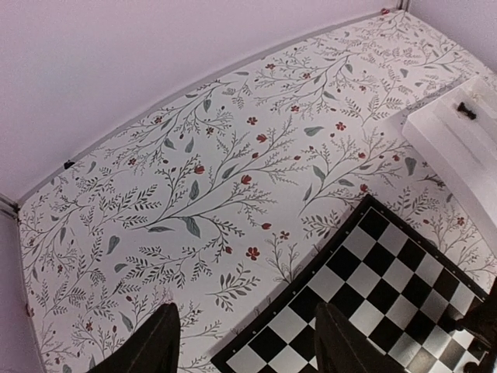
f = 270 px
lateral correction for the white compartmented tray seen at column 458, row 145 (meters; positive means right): 0.352
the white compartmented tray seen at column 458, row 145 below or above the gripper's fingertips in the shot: above
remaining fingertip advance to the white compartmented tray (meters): 0.273
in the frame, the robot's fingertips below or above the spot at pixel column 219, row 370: above
